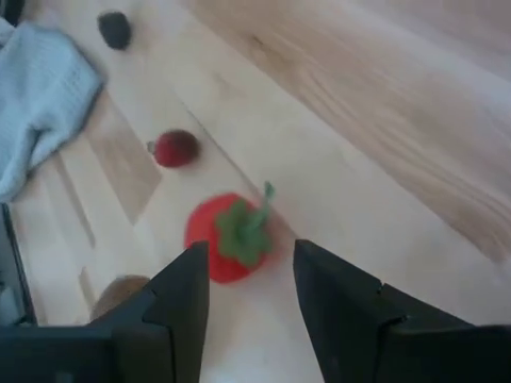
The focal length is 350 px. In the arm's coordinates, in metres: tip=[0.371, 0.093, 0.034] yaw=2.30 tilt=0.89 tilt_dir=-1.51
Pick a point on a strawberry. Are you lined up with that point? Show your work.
Strawberry: pixel (229, 239)
Spot straight below the gripper: (324, 251)
Offset right in the image ~ -0.023 m
Offset up in the image ~ 0.004 m
Image right, in the arm's axes = (cos(yaw), sin(yaw)) = (cos(2.30), sin(2.30)) = (-0.666, 0.746)
Image up, in the arm's axes = (-sin(yaw), cos(yaw)) = (-0.746, -0.666)
Move = offset right * image right + offset up * image up = -0.023 * (-0.666, 0.746) + 0.004 * (-0.746, -0.666) = (0.012, -0.020) m
Target = tip + move = (0.371, 0.093) + (0.012, -0.020) = (0.383, 0.073) m
Distance to move = sqrt(0.012**2 + (-0.020)**2) = 0.023 m
Lined up (within 0.02 m)? 0.023 >= 0.02, so no
